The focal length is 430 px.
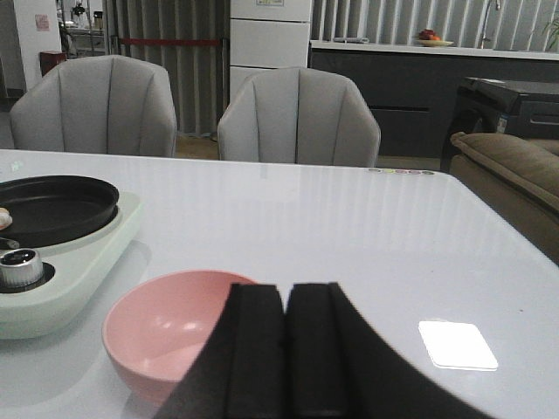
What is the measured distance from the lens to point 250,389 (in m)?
0.074

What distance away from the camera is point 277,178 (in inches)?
33.22

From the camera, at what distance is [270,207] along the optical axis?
704 mm

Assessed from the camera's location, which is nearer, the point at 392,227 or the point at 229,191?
the point at 392,227

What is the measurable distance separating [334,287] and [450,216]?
0.662 metres

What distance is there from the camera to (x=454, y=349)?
407 millimetres

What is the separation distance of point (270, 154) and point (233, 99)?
199 mm

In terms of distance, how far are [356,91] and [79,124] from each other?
34.01 inches

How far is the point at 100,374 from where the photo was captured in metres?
0.356

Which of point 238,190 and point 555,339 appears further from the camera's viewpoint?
point 238,190

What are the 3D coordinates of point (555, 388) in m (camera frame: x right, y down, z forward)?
(0.236, 0.161, 0.367)

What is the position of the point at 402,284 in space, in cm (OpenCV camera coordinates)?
(14.7, 10.0, 50.8)

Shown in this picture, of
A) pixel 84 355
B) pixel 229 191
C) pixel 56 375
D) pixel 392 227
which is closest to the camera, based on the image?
pixel 56 375

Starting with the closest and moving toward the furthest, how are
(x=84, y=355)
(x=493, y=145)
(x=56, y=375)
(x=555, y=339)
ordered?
(x=56, y=375) < (x=84, y=355) < (x=555, y=339) < (x=493, y=145)

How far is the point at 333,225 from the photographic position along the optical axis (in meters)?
0.648

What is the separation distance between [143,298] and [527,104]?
1.852m

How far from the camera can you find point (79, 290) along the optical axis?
1.226ft

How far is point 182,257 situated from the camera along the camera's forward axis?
1.767 ft

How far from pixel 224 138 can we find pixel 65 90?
519mm

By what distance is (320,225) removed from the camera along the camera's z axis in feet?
2.120

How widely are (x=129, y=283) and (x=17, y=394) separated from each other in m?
0.163

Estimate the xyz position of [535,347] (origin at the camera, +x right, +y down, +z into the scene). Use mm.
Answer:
(248, 142, 416)
